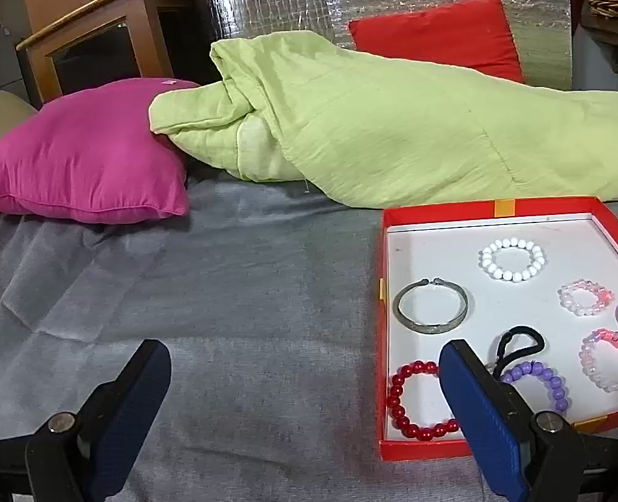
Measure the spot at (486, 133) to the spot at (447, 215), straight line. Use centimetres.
11.9
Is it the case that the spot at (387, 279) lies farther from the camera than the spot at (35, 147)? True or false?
False
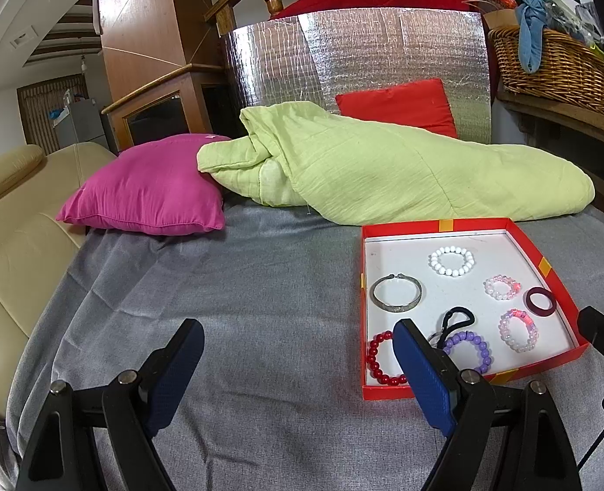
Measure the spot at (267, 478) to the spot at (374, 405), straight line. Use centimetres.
11.7
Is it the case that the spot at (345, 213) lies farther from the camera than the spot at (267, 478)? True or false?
True
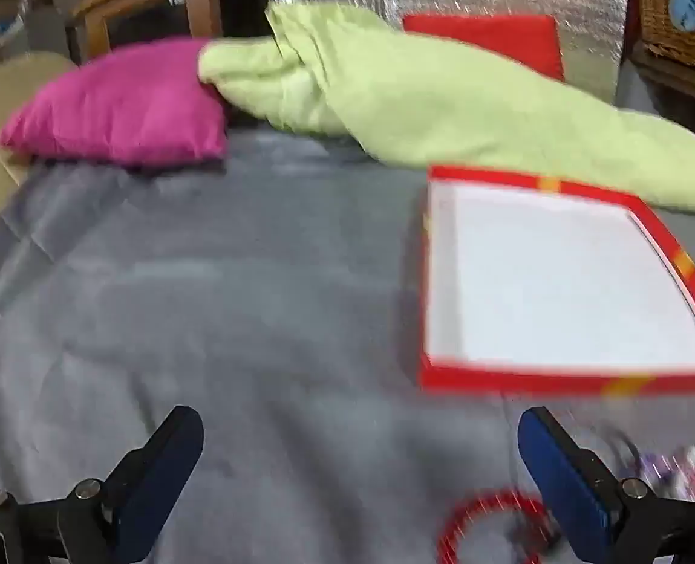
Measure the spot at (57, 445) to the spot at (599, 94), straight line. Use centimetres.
127.8
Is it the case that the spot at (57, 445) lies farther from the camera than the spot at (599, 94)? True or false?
False
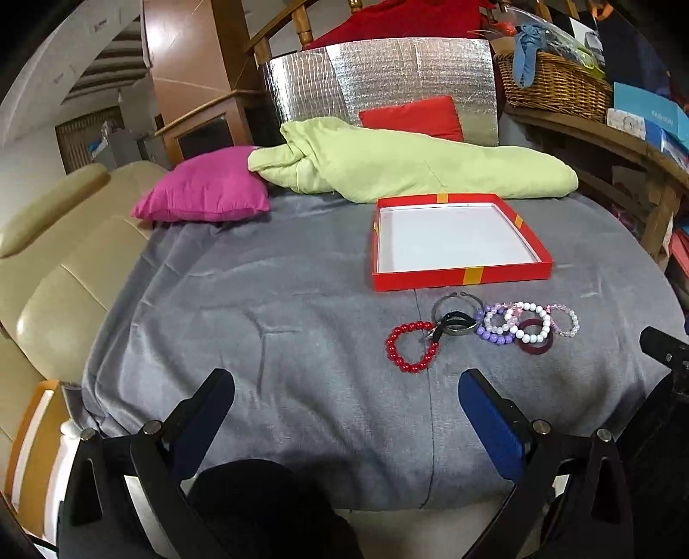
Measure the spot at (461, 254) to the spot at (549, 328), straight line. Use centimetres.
17.8
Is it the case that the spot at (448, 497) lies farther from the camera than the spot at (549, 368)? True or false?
False
